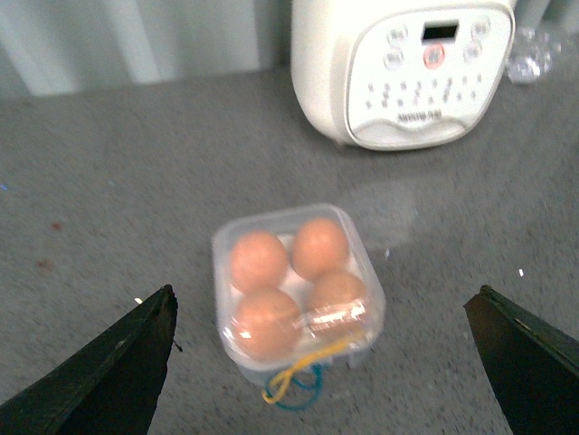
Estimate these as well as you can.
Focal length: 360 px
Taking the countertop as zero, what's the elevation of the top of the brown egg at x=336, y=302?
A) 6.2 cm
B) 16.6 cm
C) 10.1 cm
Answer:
A) 6.2 cm
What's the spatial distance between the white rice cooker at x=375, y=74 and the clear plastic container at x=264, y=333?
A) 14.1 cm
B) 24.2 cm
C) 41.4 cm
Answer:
B) 24.2 cm
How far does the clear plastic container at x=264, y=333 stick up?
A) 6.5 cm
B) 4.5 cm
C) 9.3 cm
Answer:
A) 6.5 cm
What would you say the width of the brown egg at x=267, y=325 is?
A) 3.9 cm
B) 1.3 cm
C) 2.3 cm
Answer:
A) 3.9 cm
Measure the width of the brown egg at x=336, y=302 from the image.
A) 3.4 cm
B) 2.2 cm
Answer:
A) 3.4 cm
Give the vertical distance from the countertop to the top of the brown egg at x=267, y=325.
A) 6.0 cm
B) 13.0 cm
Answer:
A) 6.0 cm
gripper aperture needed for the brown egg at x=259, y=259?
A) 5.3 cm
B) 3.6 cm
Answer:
B) 3.6 cm
